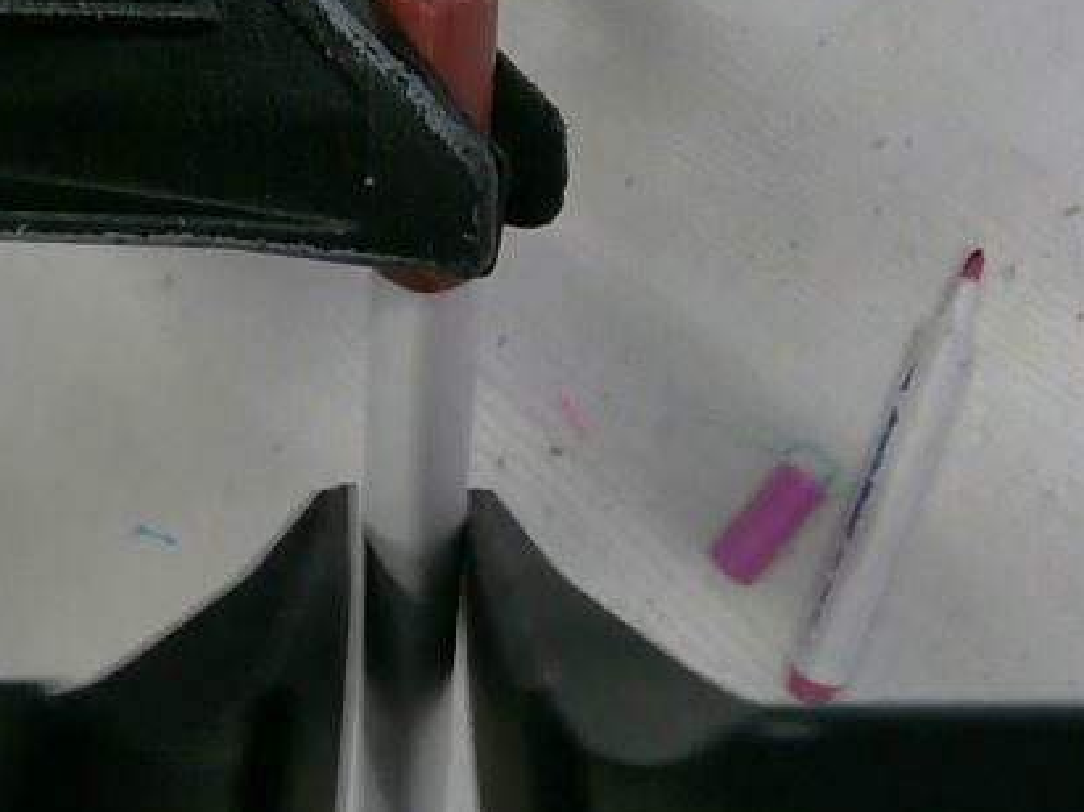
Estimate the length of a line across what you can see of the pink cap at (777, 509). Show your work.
True size ≈ 3.1 cm
Edges: (726, 573), (807, 473)
Apparent size = √((807 − 726)² + (573 − 473)²) = 129 px
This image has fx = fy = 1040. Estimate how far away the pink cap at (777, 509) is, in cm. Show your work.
Depth = focal length × true size ÷ apparent size = 1040 × 3.1 ÷ 129 = 25.0 cm
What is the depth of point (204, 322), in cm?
32.3
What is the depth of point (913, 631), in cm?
24.1
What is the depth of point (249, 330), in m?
0.32
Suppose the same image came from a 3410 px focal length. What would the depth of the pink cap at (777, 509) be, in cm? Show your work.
Depth = focal length × true size ÷ apparent size = 3410 × 3.1 ÷ 129 = 81.9 cm
